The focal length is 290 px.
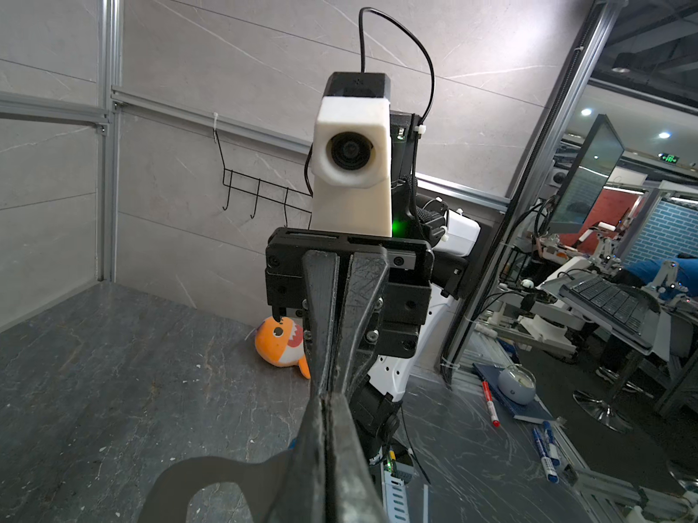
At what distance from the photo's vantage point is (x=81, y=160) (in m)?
0.656

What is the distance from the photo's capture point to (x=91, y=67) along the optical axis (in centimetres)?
61.7

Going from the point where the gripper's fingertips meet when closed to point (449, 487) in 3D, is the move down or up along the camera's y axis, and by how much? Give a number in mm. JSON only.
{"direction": "down", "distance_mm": 343}

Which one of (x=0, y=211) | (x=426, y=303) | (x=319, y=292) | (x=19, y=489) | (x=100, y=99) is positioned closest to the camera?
(x=319, y=292)

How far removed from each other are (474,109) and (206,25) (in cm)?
64.5

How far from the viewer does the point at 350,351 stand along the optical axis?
126mm

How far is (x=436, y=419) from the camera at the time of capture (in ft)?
2.360

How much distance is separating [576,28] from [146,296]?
117.8 centimetres

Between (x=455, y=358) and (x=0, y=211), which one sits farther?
(x=455, y=358)

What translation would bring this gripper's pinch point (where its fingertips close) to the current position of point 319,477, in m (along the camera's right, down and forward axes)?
(0.001, 0.000, -0.027)

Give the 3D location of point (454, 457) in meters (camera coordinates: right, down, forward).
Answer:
(0.214, 0.377, 0.641)

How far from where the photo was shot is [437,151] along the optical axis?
2.330 feet

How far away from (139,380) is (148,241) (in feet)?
1.342

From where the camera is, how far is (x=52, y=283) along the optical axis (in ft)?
2.190

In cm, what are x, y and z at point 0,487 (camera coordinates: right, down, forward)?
(-45.8, 27.8, 36.2)

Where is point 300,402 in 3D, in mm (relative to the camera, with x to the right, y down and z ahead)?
(-108, 281, 635)

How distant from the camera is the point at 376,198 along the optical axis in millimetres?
160

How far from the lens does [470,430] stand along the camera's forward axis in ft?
2.360

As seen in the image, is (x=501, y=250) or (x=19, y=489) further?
(x=501, y=250)

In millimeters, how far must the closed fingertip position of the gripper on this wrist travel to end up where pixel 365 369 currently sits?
72

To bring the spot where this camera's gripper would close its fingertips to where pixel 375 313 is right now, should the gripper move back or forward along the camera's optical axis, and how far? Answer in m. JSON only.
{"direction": "forward", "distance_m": 0.074}

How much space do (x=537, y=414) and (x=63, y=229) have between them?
127.9cm

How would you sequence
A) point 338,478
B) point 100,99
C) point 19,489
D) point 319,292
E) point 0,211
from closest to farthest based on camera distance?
1. point 338,478
2. point 319,292
3. point 19,489
4. point 0,211
5. point 100,99

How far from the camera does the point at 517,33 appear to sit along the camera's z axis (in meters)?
0.628

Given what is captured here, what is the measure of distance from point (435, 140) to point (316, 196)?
0.627m

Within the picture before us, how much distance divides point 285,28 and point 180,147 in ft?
1.231

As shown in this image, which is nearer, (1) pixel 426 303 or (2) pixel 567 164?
(1) pixel 426 303
